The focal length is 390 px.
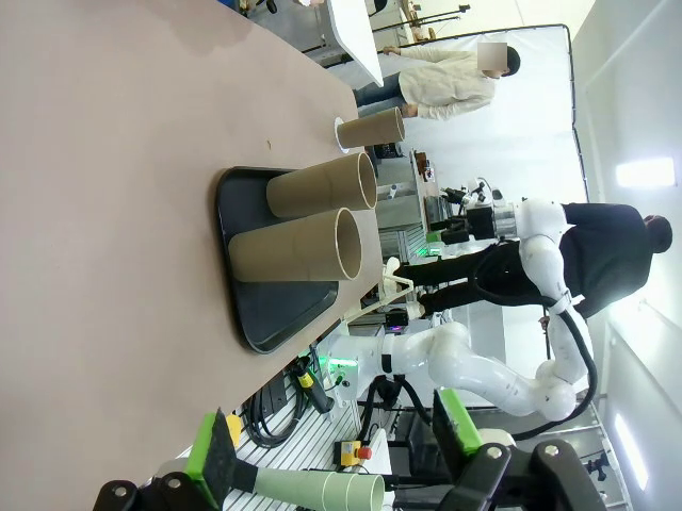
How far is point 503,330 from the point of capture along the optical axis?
2625 mm

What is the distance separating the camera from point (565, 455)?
9.1 cm

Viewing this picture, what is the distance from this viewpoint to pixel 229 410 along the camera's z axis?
439mm

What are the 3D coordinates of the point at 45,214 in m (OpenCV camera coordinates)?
(-0.225, -0.039, 0.242)

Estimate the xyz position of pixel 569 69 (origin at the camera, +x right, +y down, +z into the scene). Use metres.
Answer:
(1.848, -1.525, 2.372)

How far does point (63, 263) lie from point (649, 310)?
11.352ft

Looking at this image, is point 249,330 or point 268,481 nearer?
point 249,330

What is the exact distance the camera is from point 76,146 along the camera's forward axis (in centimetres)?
26.9

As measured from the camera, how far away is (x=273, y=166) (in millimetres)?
617

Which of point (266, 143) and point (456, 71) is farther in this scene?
point (456, 71)

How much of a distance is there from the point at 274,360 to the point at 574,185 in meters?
3.124

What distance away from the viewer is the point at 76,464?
23.4 cm

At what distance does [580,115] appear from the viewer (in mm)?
2809

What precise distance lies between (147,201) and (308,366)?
0.615 metres

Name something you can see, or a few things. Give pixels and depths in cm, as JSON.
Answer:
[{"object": "cups", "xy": [293, 249], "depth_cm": 42.4}, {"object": "tray", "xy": [271, 319], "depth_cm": 56.6}]

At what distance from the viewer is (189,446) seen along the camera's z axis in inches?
14.34

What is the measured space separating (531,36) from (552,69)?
12.12 inches

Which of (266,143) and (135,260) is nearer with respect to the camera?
(135,260)
